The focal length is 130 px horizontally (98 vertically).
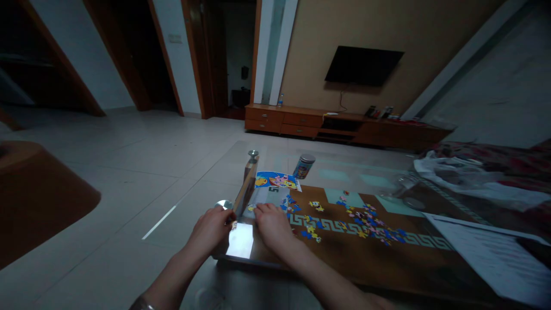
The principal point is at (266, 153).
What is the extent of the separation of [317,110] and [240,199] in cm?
176.4

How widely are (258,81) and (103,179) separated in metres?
1.89

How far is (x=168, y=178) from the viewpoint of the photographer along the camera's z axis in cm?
96.4

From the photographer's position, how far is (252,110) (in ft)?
5.08

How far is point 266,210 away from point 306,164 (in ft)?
0.80

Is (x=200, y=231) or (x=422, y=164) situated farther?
(x=422, y=164)

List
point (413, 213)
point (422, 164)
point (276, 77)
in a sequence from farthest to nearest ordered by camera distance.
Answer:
point (276, 77) → point (422, 164) → point (413, 213)

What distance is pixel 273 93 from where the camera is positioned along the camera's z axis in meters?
1.75

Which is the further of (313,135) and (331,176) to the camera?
(313,135)

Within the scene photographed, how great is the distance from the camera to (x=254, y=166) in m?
0.68

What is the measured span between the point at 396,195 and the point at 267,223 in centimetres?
49.3

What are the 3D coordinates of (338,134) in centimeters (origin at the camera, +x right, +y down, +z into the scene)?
(85.0, -29.9, 159.7)

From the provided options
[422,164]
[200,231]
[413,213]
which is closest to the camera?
[200,231]

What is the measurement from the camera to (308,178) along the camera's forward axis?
0.90 meters

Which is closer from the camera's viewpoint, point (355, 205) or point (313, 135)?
point (355, 205)

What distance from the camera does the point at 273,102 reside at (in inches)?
71.70

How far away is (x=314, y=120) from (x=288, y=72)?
2.784 feet

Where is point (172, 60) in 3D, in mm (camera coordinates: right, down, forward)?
(-1157, -1514, 1647)

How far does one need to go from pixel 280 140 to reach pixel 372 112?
136.2 cm

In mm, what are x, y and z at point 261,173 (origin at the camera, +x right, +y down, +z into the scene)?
(-19, 103, 505)

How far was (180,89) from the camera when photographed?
1884 millimetres

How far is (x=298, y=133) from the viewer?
174.9 cm

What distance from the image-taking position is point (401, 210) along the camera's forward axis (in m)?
0.42
